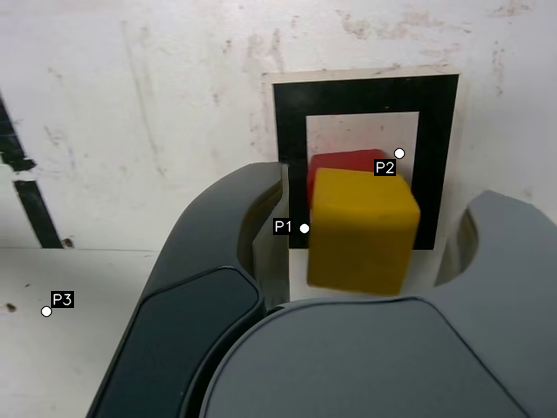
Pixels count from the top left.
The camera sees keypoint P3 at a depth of 29.3 cm.
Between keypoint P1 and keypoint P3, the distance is 24.2 cm.
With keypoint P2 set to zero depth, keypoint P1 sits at 3.1 cm.
